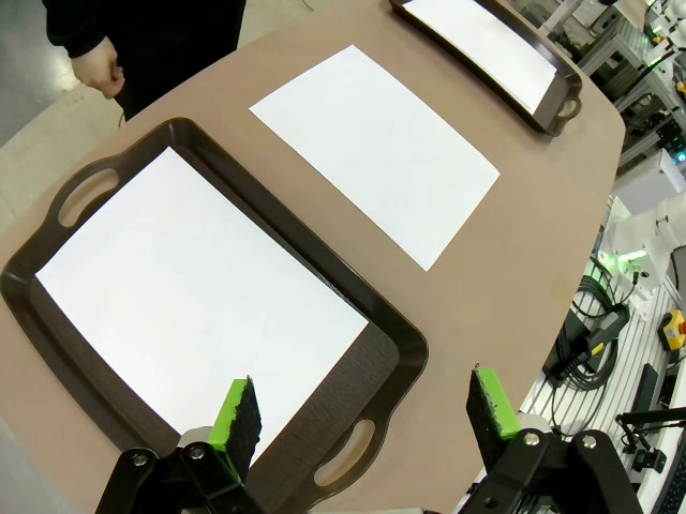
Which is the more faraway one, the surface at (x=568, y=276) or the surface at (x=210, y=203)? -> the surface at (x=568, y=276)
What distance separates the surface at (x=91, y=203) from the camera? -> around 13.5in
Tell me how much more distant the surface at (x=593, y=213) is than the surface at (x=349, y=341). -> around 8.5in
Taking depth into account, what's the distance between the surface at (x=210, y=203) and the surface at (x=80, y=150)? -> around 51.0in
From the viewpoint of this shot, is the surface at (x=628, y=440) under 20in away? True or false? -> false
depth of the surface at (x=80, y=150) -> around 48.9in
